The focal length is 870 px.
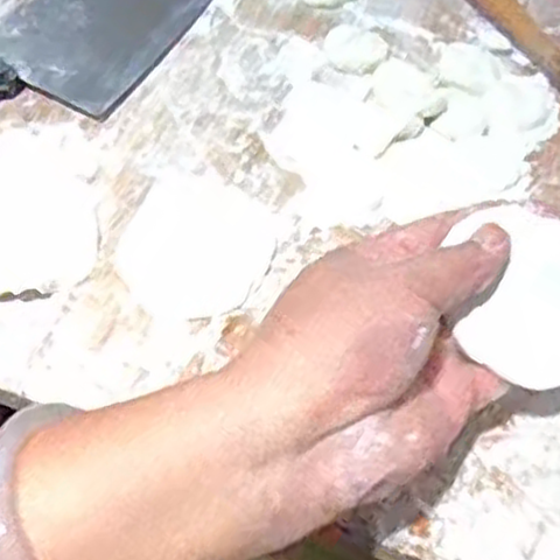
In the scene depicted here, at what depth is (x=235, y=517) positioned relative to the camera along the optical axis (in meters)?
0.27

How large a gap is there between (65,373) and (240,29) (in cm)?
23.5

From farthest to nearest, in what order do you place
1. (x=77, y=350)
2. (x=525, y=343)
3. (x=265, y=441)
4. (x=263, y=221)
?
(x=263, y=221) > (x=77, y=350) > (x=525, y=343) > (x=265, y=441)

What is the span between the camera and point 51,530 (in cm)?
25.9

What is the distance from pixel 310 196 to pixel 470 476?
14.8cm

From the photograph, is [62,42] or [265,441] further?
[62,42]

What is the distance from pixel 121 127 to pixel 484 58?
206 mm

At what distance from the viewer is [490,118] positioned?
459mm

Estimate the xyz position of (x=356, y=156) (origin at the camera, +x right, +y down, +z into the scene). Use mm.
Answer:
(38, -62, 439)

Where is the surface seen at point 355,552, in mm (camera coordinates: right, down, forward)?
(91, 340, 1146)

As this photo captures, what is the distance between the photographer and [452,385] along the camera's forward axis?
326mm

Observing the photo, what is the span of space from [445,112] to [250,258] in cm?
13.6

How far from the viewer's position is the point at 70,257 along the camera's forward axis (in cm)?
39.4

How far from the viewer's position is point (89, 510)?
26.1 cm

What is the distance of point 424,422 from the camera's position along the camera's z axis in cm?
29.7

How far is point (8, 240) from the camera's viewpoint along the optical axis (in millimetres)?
394

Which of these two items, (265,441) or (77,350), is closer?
(265,441)

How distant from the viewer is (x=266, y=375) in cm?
27.3

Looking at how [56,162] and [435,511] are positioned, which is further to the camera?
[56,162]

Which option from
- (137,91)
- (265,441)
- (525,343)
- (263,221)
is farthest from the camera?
(137,91)

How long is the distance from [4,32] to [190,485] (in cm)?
31.6

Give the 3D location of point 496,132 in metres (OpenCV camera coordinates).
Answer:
(0.111, -0.077, 0.456)

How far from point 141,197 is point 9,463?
7.19 inches
